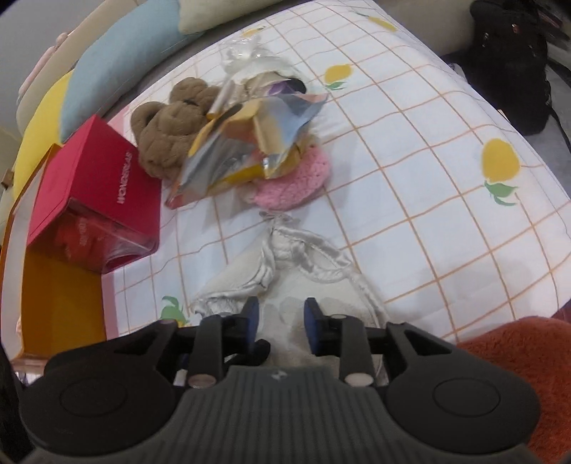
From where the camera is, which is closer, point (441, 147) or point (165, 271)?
point (441, 147)

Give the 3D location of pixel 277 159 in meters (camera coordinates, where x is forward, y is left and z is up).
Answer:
(0.154, 0.002, 0.048)

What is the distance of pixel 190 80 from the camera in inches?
10.14

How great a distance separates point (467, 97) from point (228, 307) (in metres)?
0.290

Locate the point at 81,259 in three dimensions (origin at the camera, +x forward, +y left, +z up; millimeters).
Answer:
(251, 235, -22)

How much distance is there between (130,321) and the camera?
0.253 m

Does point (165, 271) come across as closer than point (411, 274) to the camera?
No

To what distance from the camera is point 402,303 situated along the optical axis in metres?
0.169

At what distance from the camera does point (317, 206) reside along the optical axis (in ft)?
0.709

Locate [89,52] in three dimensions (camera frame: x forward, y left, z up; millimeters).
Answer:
(481, 565, 556)

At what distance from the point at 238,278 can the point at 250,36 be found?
1.356 feet

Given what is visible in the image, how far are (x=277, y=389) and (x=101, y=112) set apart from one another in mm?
693

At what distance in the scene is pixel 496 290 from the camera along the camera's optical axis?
14.3 centimetres

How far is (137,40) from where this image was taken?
390 millimetres

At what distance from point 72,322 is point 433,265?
0.357 m

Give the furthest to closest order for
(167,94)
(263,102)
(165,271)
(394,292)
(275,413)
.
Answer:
(167,94)
(165,271)
(394,292)
(263,102)
(275,413)

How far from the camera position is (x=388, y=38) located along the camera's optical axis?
24.8cm

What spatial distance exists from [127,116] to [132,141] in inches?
4.16

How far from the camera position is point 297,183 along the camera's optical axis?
7.86 inches

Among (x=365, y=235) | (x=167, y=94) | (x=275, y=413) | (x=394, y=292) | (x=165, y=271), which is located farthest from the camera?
(x=167, y=94)

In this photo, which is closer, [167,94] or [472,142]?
[472,142]

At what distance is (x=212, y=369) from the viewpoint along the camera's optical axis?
62 millimetres

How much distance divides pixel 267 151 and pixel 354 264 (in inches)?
3.94
